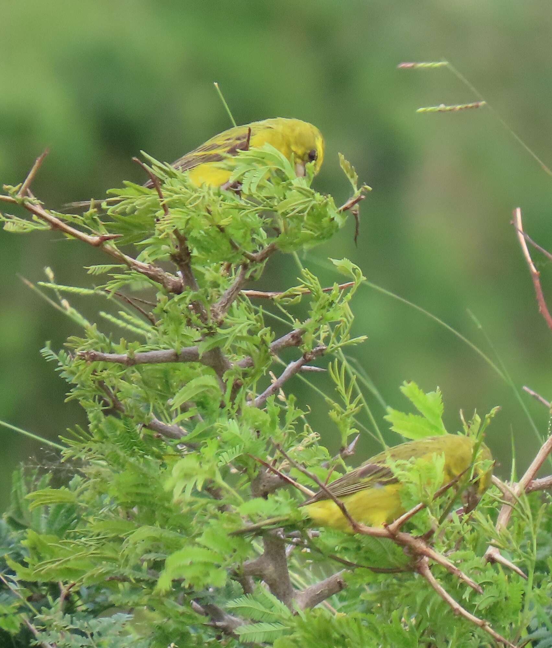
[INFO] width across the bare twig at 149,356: 0.2 inches.
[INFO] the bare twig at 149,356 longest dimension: 2.1 inches.
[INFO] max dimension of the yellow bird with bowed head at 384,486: 4.9 inches.
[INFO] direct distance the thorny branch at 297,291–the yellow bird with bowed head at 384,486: 3.9 inches.
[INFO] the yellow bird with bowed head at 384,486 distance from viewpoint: 23.6 inches.
